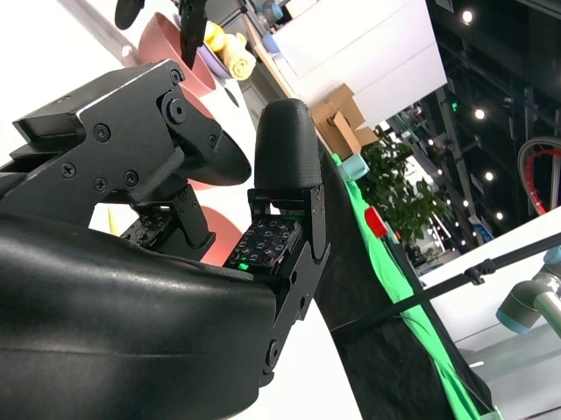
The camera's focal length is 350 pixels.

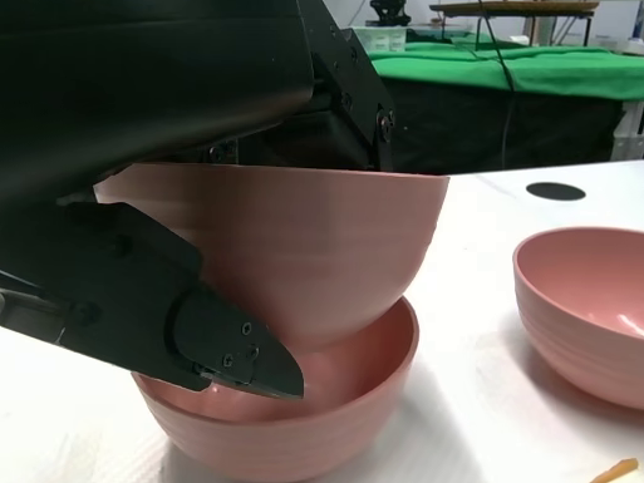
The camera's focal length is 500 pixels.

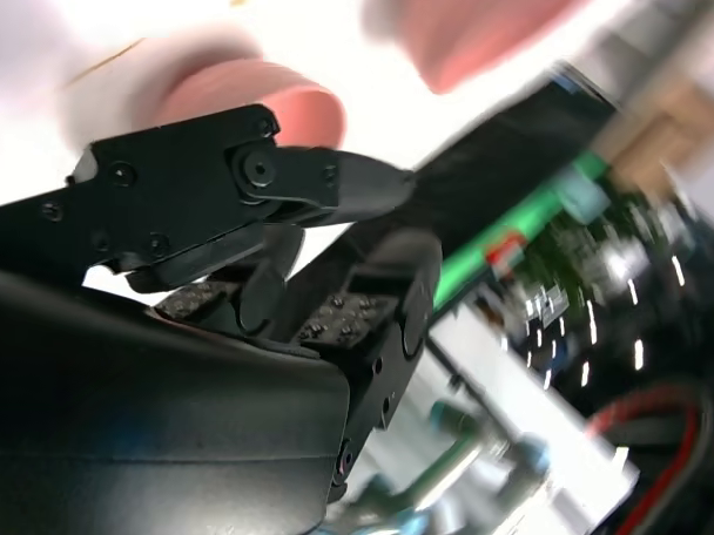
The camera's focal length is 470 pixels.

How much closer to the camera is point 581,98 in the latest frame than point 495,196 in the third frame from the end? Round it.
12 ft.
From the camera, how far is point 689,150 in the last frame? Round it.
6 ft.
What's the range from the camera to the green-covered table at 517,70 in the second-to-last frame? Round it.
3 ft.
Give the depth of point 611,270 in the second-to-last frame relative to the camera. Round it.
1 ft.
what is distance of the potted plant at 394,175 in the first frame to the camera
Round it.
13 ft.
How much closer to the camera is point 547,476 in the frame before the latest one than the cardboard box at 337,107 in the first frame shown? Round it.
7 ft.
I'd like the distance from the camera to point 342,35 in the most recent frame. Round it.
1 ft.
